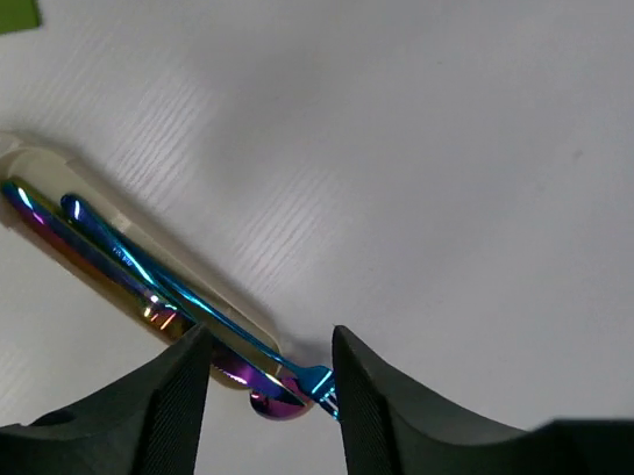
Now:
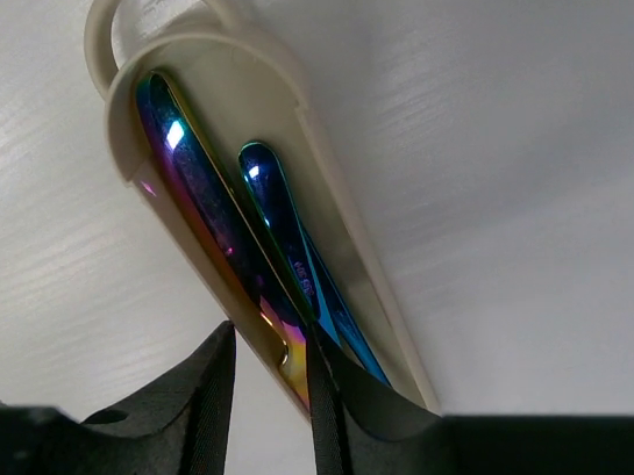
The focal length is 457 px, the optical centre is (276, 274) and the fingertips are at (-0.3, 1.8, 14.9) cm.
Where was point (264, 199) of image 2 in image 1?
[82, 219]
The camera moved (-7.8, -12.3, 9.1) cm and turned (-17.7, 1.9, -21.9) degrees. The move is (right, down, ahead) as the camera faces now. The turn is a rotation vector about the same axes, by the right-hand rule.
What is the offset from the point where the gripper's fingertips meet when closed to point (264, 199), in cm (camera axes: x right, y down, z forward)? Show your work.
Match in image 1: (82, 219)
Lens distortion: small
With the camera's turn undone = (82, 219) rotated by (17.7, -1.9, 21.9) degrees = (108, -18)
Parallax in y = -18 - 199 = -217 px
Pixels from centre = -18 - 274 = -292 px
Depth = (focal length × move down - pixels from centre × move ahead) / parallax = (457 × (-12.3) - (-292) × 9.1) / (-217) = (-5621.1 - (-2657.2)) / (-217) = -2963.9 / (-217) = 13.7 cm
Right of the camera = (x - centre x) × depth / focal length = (264 - 276) × 13.7 / 457 = -0.4 cm
Down from the camera = (y - centre y) × depth / focal length = (199 - 274) × 13.7 / 457 = -2.2 cm
Offset = (right, down, depth) - fingertips = (-0.4, -2.2, 13.7) - (-0.3, 1.8, 14.9) = (-0.1, -4.0, -1.2) cm
Between the fingers? no
